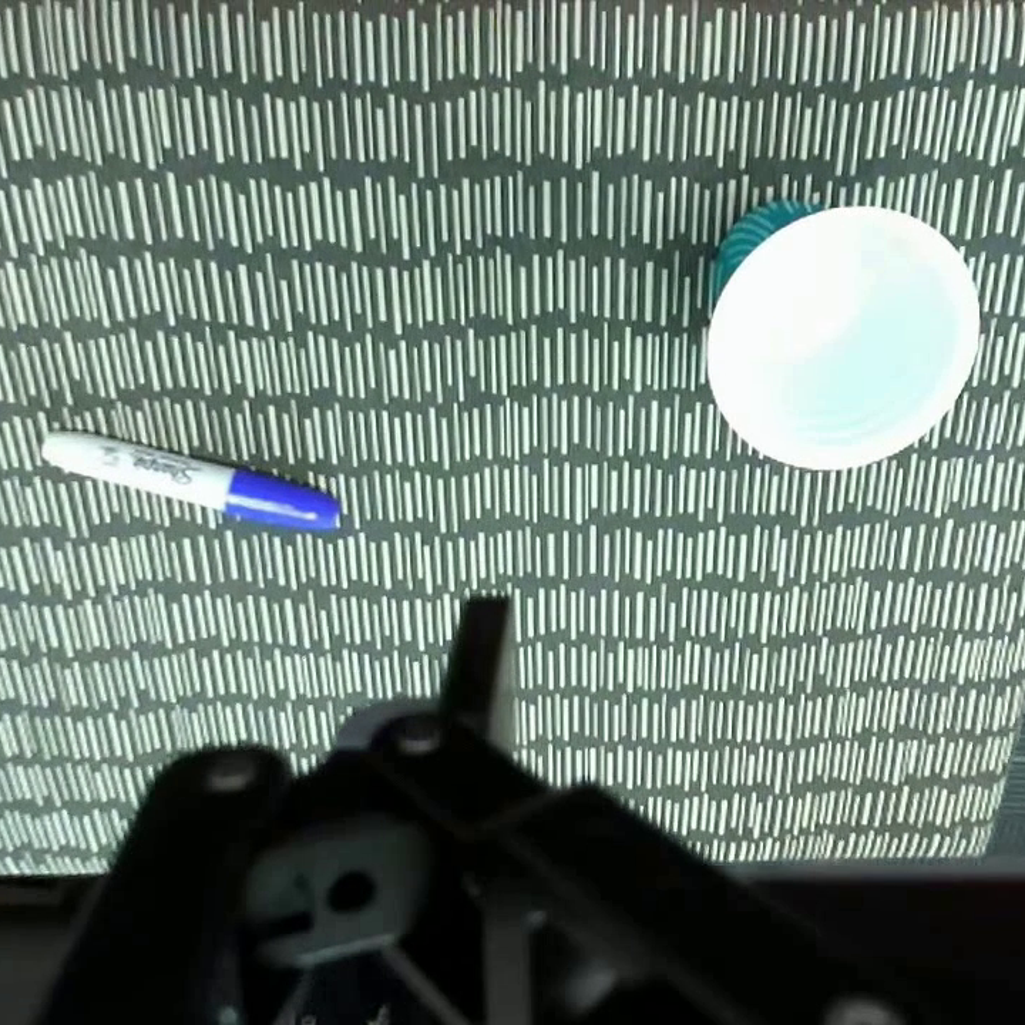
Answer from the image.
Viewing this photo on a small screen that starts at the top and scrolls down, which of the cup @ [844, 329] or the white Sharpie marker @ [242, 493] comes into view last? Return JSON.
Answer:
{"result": "the white Sharpie marker"}
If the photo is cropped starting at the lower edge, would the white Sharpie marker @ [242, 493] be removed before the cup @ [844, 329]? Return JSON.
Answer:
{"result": "yes"}
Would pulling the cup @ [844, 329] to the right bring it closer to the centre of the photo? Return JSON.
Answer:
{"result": "no"}
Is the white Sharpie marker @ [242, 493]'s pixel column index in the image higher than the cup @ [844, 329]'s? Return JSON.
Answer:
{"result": "no"}
